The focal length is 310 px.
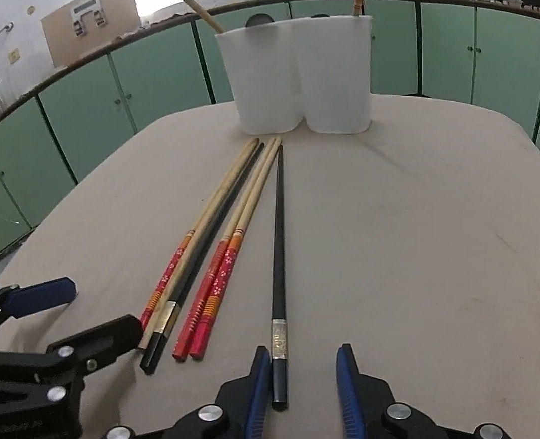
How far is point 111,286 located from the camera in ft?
0.608

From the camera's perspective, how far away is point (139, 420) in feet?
0.354

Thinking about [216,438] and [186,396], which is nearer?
[216,438]

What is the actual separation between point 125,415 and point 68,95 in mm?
1688

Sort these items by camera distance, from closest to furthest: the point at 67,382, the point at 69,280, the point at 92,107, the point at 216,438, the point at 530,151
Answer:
the point at 216,438 < the point at 67,382 < the point at 69,280 < the point at 530,151 < the point at 92,107

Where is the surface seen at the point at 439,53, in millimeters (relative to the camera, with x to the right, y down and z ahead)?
(1003, -1107, 1534)

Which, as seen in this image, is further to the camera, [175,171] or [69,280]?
[175,171]

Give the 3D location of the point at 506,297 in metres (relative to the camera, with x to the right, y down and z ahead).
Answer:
(0.117, 0.034, 0.117)

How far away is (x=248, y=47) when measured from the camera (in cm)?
26.6

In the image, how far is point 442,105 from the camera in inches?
13.58

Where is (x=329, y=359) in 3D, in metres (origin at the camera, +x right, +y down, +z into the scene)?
(0.024, 0.058, 0.117)

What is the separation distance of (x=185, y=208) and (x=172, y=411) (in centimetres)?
16.0

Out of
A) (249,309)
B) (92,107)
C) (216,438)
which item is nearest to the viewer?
(216,438)

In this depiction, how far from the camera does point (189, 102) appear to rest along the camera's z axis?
152.2 centimetres

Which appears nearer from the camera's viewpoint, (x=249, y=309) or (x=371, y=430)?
(x=371, y=430)

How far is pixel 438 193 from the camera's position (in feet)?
0.633

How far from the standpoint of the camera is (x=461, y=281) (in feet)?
0.433

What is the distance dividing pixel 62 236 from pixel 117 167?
137 millimetres

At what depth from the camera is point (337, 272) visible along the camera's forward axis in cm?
15.5

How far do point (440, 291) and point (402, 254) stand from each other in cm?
3.1

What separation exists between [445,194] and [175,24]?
1.573m

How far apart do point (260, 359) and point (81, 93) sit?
1691 mm

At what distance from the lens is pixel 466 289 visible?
0.127 meters
